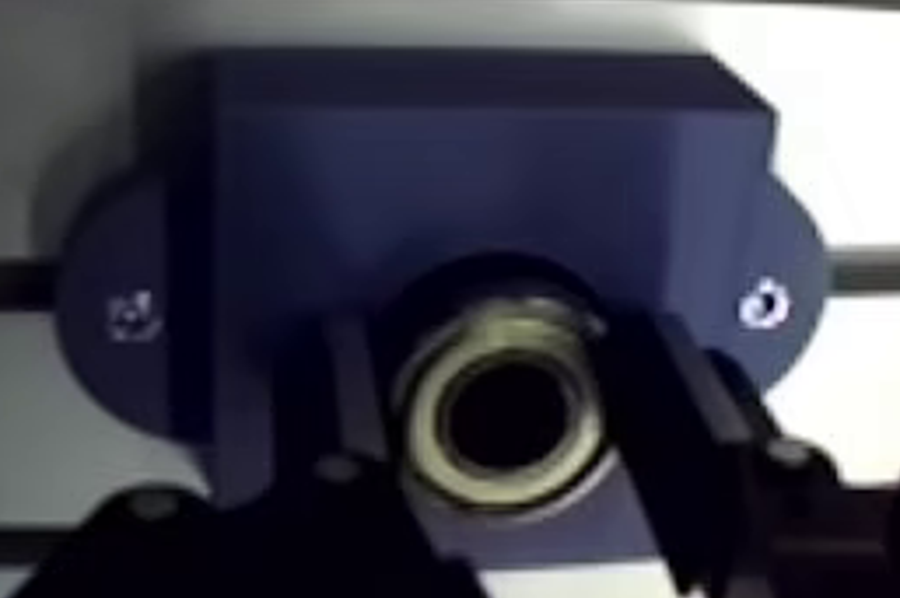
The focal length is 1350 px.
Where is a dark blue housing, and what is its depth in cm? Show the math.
Position in the image: (457, 180)
Edges: (60, 312), (768, 160)
Apparent span = sqrt((768 - 60)^2 + (312 - 160)^2) = 724 px
Real span: about 10.1 cm
Distance = focal length * real span / apparent span = 1350 * 10.1 / 724 = 18.8 cm
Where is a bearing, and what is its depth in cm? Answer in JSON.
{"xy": [502, 421], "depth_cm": 17.8}
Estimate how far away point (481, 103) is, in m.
0.17
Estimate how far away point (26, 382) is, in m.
0.21
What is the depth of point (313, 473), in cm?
13.4
